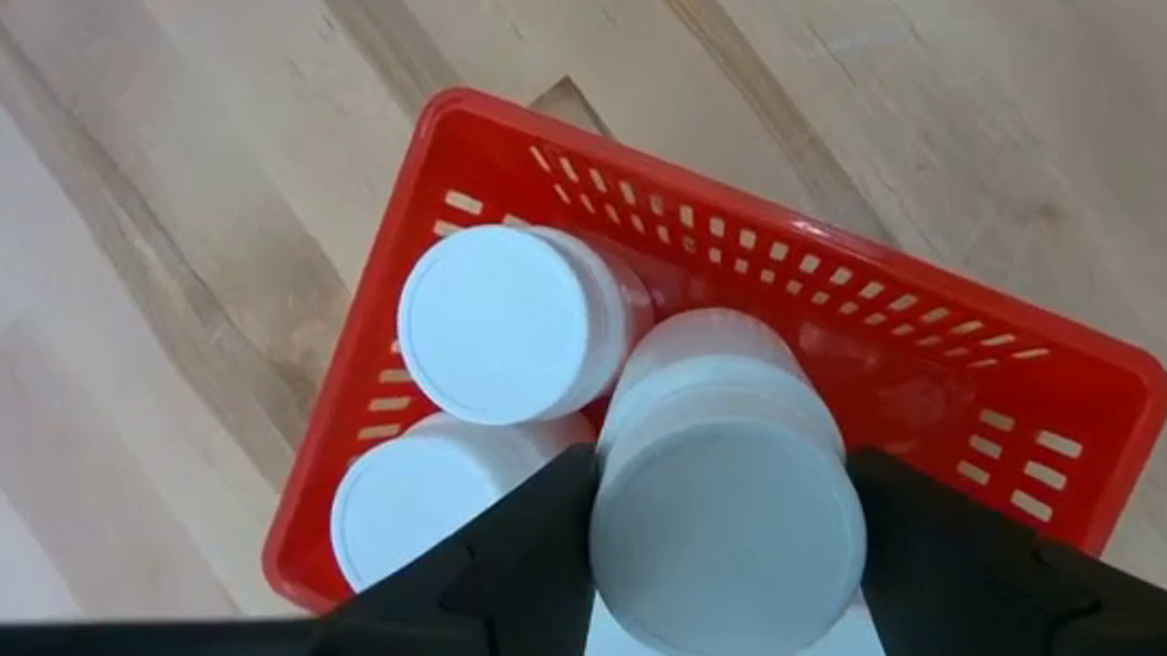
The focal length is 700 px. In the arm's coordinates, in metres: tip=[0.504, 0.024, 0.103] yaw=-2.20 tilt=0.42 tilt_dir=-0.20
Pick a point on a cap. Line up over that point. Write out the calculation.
Cap: at (725, 426)
Where the gripper would land: (726, 475)
Error right in the image ≈ 0.003 m
Error up in the image ≈ 0.010 m
Image right, in the arm's axes = (cos(yaw), sin(yaw)) = (cos(-2.20), sin(-2.20)) = (-0.589, -0.808)
Image up, in the arm's axes = (-sin(yaw), cos(yaw)) = (0.808, -0.589)
Move = error right × image right + error up × image up = 0.003 × (-0.589, -0.808) + 0.010 × (0.808, -0.589) = (0.006, -0.008) m
Goal = tip + move = (0.504, 0.024) + (0.006, -0.008) = (0.510, 0.016) m
Distance to move = √(0.006² + (-0.008)²) = 0.010 m
Already lined up (within 0.02 m)? 0.010 < 0.02, so yes
